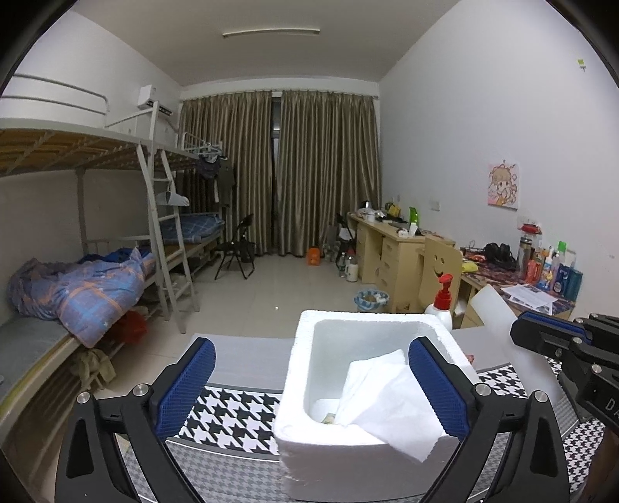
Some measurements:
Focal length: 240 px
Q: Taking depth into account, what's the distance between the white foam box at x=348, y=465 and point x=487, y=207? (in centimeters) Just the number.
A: 183.6
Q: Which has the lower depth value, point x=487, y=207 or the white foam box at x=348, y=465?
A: white foam box at x=348, y=465
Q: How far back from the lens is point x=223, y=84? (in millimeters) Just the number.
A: 3155
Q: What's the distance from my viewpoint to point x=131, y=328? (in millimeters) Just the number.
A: 1272
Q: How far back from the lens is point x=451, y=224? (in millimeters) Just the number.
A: 1855
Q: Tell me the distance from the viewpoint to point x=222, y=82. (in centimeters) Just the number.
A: 314.3
